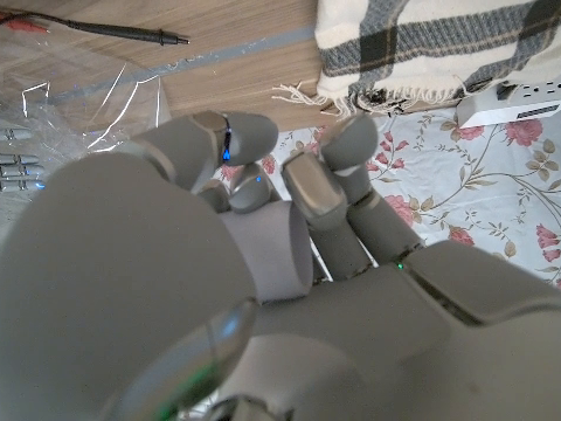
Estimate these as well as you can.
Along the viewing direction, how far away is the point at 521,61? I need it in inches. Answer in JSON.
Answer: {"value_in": 12.3}
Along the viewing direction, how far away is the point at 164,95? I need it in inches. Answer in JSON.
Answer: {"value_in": 17.0}
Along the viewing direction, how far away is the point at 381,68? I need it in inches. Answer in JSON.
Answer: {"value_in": 12.1}
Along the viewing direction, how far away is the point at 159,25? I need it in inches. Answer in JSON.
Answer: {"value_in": 11.6}
